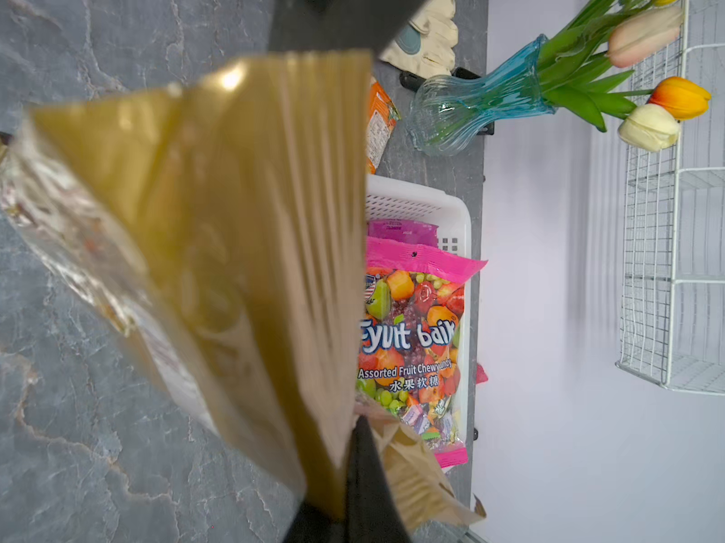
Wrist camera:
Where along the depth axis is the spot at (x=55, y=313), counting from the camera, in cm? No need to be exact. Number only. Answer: 24
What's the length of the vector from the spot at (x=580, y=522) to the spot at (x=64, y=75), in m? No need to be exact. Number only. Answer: 0.86
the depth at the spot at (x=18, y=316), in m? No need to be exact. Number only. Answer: 0.23
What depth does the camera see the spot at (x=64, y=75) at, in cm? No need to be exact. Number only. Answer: 23
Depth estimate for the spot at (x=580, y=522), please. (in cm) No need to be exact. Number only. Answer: 54
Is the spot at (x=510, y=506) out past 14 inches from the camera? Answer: Yes.
